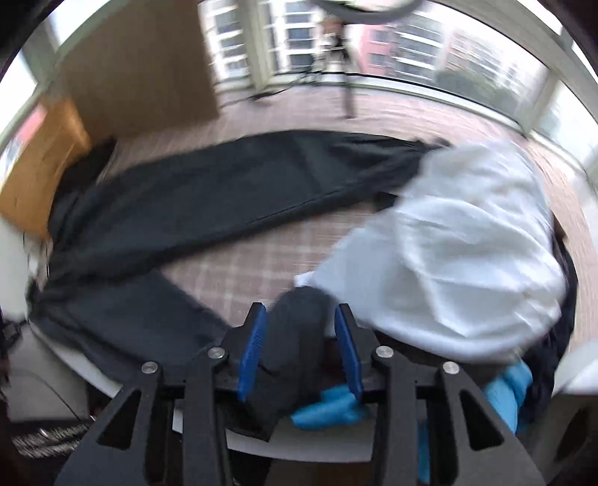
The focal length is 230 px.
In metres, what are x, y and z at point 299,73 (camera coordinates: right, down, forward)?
(-0.001, -0.439, 0.445)

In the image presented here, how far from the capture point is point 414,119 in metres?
0.357

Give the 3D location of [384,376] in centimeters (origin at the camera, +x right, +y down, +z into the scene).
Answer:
(2.9, 4.3, 6.6)

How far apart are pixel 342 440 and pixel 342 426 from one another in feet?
0.061

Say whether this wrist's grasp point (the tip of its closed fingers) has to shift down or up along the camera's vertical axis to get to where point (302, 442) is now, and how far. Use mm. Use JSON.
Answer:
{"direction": "down", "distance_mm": 172}

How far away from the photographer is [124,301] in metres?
0.264

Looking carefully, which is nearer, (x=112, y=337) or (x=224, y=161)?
(x=112, y=337)

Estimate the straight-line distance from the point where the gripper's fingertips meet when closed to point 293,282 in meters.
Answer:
0.127

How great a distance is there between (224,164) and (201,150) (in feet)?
0.242

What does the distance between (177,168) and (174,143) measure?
97 mm

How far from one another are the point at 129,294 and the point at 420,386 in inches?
14.25

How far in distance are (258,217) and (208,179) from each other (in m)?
0.121

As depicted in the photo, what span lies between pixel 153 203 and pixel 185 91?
0.258 meters

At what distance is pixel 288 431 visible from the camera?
192 millimetres

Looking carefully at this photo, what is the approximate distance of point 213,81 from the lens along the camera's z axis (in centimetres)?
34.9

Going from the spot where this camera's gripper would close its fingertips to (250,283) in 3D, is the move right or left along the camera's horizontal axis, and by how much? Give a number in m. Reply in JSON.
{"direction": "left", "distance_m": 0.058}

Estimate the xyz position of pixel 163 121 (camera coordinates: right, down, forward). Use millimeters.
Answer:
(-325, -307, 410)

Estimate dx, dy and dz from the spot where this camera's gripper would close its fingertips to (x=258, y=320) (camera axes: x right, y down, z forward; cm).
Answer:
(-2.0, -0.4, -2.8)

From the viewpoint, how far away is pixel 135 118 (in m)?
0.388

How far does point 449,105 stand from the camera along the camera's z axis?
1.250 feet

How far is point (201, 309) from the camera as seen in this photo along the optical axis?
253mm

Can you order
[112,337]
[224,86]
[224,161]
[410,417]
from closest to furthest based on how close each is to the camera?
1. [410,417]
2. [112,337]
3. [224,161]
4. [224,86]

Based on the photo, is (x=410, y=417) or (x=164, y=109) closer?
(x=410, y=417)

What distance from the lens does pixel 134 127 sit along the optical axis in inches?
16.16

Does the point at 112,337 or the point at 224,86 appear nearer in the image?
the point at 112,337

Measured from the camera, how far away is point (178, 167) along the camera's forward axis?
0.354 metres

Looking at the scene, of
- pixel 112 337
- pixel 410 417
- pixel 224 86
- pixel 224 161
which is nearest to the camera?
pixel 410 417
